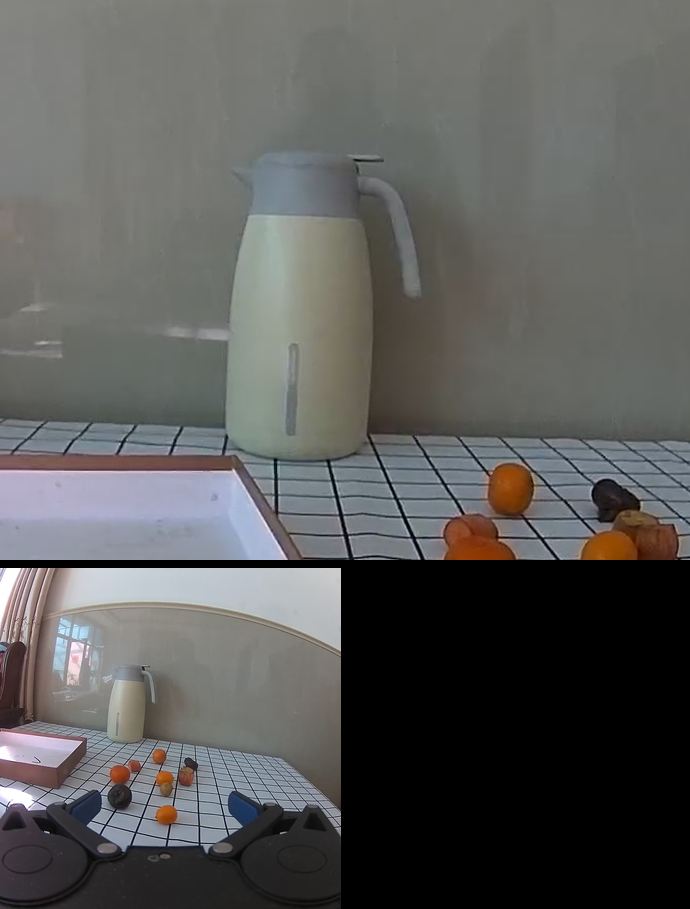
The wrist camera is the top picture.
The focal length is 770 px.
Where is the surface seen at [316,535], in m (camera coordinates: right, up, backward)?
(-0.017, -0.171, -0.504)

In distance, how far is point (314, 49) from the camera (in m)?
0.81

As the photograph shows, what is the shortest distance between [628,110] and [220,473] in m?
0.62

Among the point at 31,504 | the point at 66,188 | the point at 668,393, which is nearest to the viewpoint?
the point at 31,504

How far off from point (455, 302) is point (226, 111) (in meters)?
0.31

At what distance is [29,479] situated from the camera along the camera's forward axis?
1.563 ft

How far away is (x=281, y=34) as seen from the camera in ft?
2.64

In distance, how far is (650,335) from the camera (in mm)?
847

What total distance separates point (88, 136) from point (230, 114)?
0.15m

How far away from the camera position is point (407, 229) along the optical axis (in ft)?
2.31

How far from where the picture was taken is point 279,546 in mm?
380

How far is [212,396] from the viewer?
2.648 ft

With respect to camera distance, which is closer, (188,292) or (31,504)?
(31,504)

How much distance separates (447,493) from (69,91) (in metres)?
0.56

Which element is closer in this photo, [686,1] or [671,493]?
[671,493]

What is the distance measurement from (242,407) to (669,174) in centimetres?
55.2

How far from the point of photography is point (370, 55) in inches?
31.97

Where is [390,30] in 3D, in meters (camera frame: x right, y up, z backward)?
(0.054, 0.271, -0.813)

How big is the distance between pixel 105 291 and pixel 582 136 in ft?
1.79

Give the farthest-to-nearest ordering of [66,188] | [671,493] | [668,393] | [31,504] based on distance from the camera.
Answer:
[668,393]
[66,188]
[671,493]
[31,504]

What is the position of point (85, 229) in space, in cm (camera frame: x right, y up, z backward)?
(-27.1, 5.9, -79.2)

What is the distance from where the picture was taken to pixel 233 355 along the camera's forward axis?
0.70 meters
